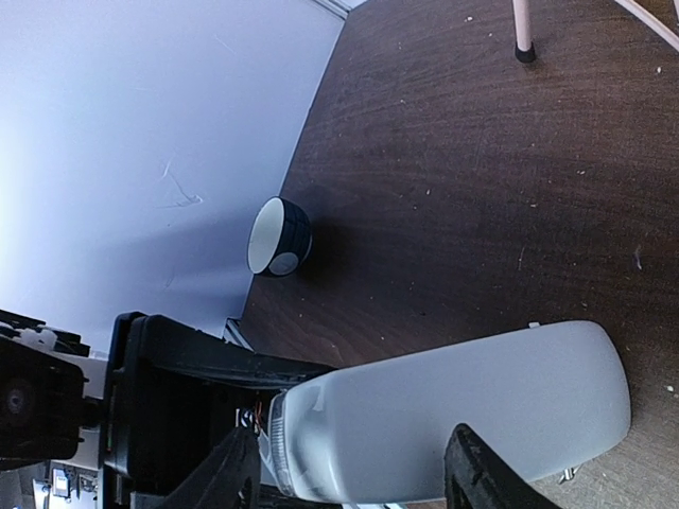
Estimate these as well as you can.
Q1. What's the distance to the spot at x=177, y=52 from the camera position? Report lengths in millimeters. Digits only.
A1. 552

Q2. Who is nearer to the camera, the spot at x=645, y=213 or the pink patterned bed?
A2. not in frame

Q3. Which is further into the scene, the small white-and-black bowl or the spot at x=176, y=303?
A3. spot at x=176, y=303

